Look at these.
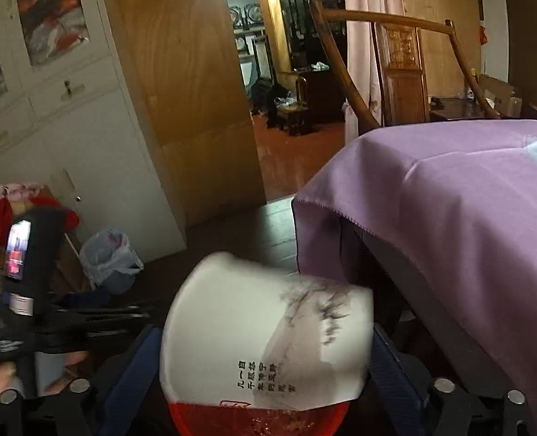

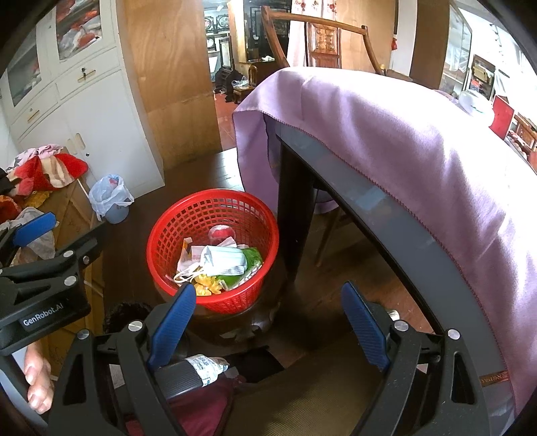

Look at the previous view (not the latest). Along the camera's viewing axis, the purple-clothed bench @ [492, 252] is one hundred thirty-seven millimetres out.
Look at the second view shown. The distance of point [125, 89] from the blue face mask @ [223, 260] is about one thousand one hundred thirteen millimetres.
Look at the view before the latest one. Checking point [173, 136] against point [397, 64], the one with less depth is point [397, 64].
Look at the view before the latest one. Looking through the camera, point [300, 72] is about three thousand nine millimetres away.
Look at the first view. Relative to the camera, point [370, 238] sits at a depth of two hundred ninety-six millimetres.
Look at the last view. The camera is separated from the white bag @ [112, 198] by eight hundred ninety-five millimetres.
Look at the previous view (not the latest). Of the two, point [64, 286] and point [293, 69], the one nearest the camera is point [64, 286].
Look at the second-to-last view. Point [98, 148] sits nine hundred eighty-three millimetres from the camera.
